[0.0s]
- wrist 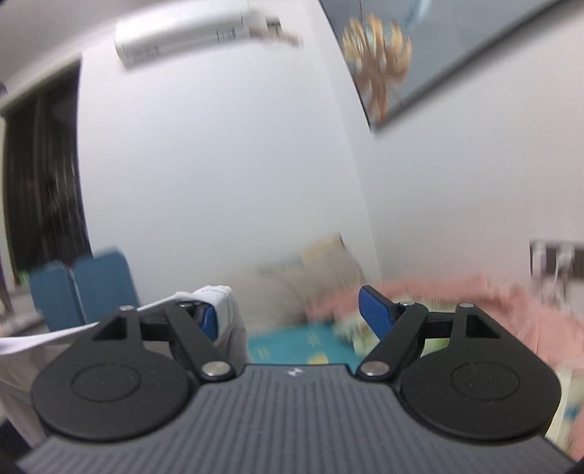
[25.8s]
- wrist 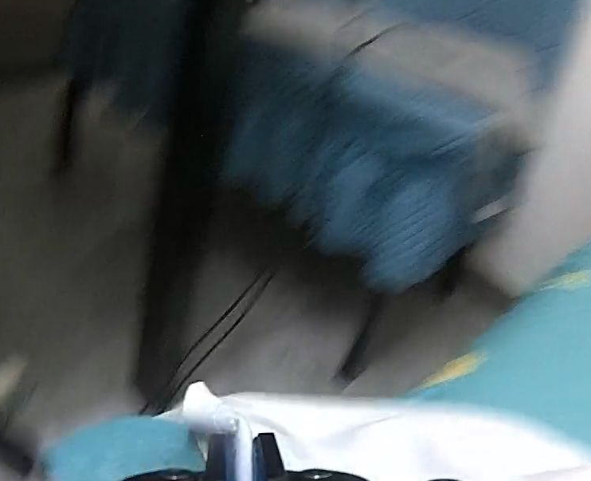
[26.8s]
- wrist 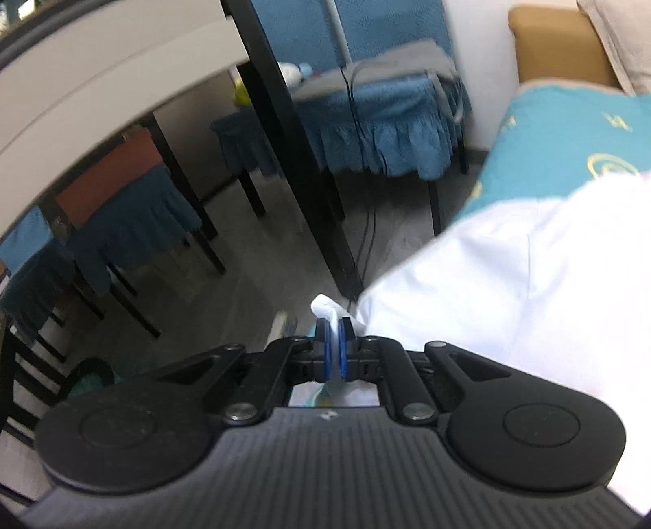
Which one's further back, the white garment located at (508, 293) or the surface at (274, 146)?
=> surface at (274, 146)
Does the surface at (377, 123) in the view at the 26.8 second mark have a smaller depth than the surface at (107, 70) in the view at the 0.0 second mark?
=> yes
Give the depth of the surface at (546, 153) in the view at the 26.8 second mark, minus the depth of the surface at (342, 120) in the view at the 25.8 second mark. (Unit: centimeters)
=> -42.9
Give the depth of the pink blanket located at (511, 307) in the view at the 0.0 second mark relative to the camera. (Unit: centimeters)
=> 42.2
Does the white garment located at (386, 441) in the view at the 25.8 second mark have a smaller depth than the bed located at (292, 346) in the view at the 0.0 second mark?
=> yes
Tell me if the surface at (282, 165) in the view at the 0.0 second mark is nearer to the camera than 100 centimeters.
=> no
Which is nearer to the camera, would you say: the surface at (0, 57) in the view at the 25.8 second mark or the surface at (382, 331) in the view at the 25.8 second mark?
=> surface at (382, 331) in the view at the 25.8 second mark
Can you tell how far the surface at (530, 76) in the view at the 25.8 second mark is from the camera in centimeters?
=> 84.3
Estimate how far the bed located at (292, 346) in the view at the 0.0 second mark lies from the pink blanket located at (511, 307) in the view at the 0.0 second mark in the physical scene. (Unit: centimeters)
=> 72.1
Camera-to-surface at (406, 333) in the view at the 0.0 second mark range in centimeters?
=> 7.2
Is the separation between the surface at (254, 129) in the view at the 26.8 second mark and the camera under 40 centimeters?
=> no
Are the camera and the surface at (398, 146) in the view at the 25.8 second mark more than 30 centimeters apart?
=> yes
